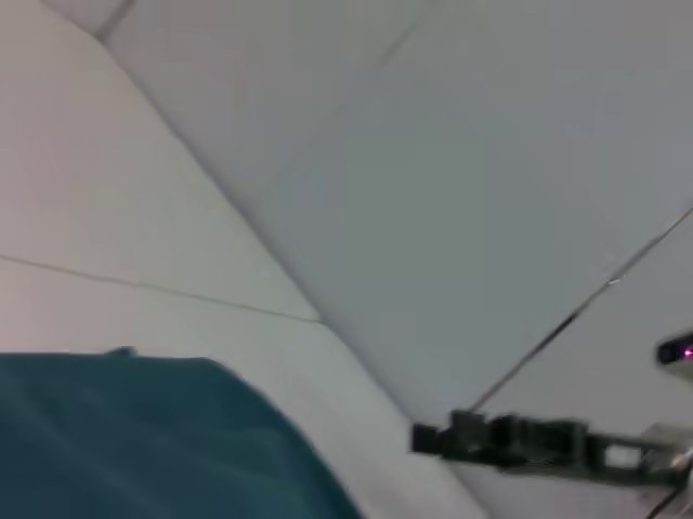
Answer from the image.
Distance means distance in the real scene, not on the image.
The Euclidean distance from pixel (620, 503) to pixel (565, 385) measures 119 mm.
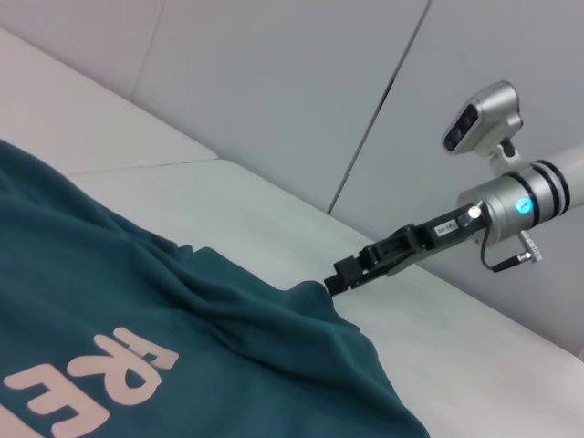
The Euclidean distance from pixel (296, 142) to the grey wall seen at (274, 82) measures 94 mm.
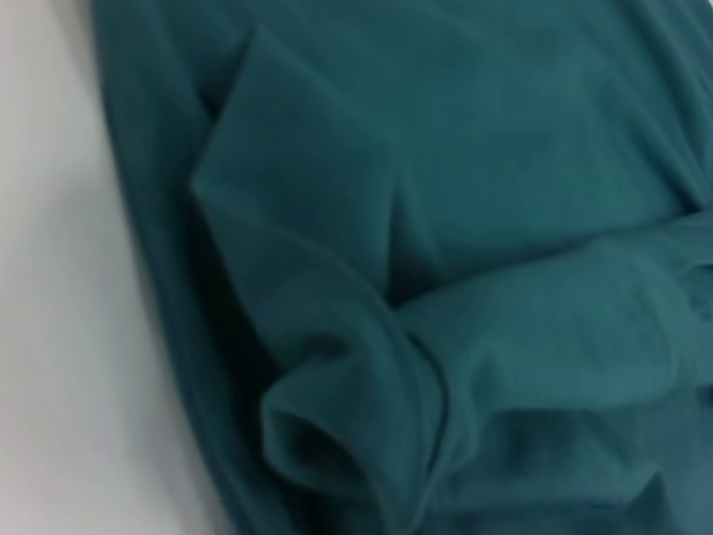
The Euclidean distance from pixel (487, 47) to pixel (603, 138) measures 76 mm.
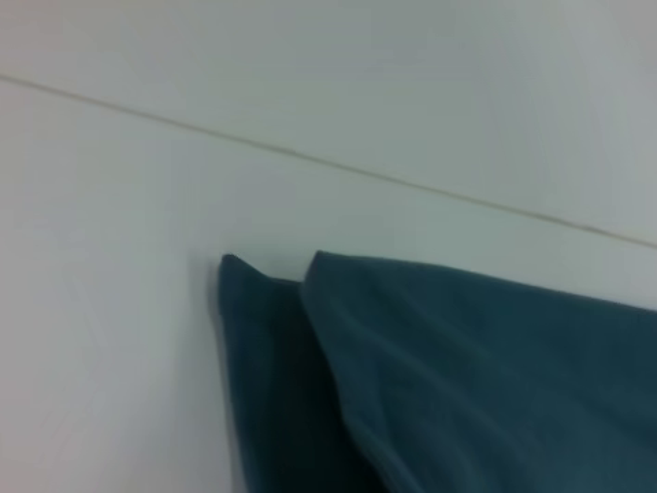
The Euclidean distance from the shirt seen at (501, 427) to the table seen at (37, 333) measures 162 mm.
